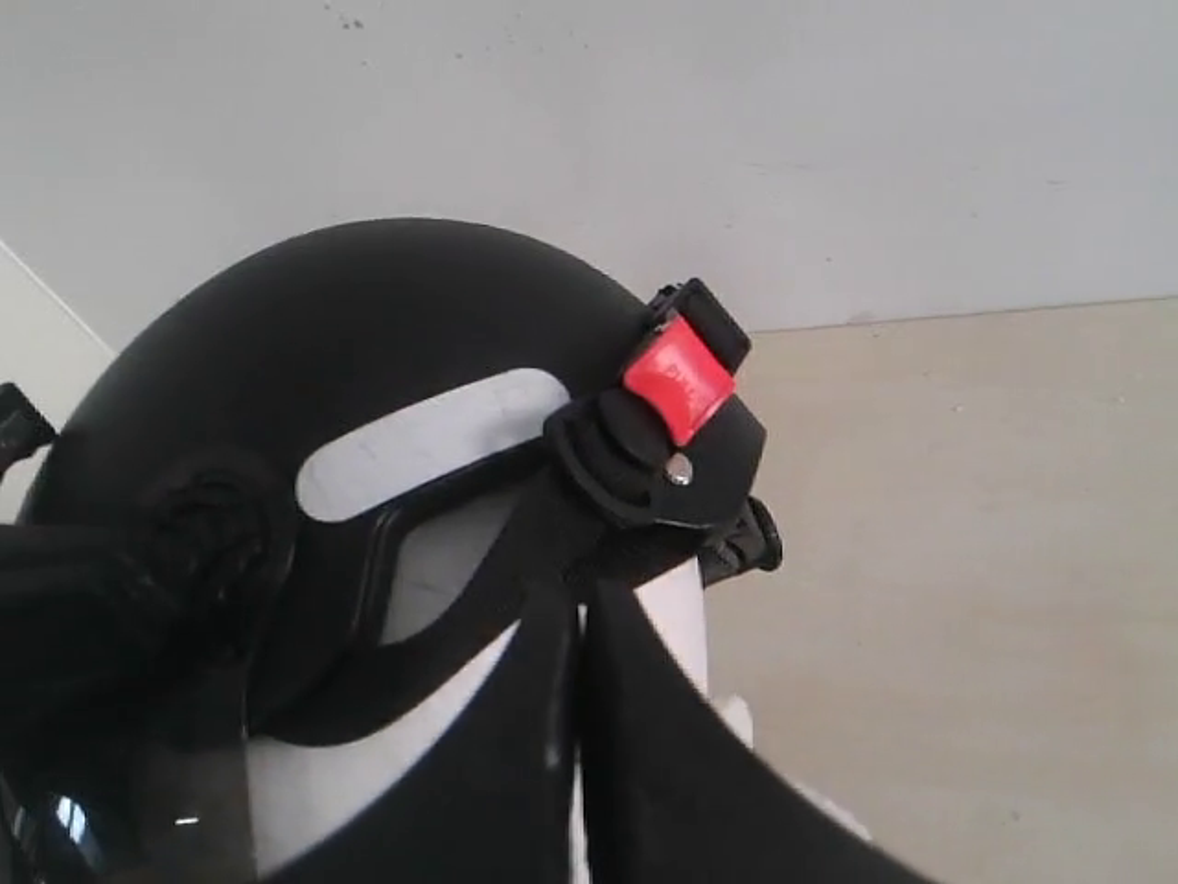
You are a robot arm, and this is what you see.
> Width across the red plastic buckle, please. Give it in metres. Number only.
0.024
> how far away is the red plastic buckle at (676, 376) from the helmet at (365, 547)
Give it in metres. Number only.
0.080
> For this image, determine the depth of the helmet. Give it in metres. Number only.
0.188
